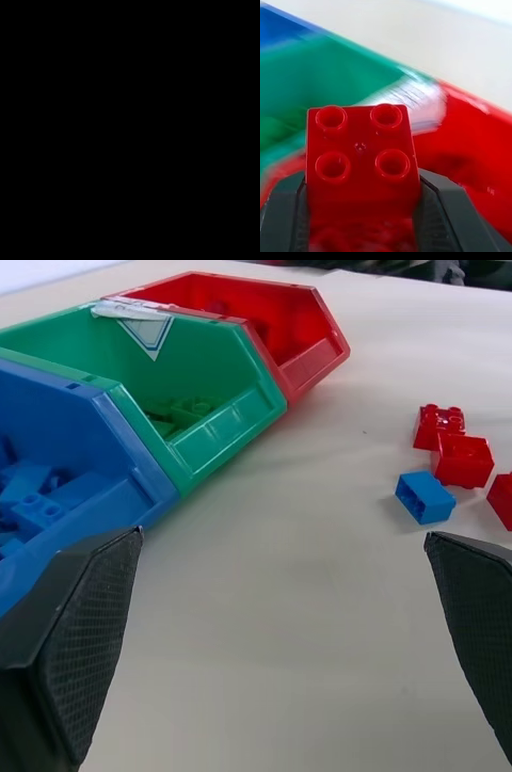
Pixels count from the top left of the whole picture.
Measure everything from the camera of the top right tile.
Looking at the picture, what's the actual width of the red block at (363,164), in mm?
Roughly 31 millimeters.
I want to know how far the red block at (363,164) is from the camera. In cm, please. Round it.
9 centimeters from the camera.
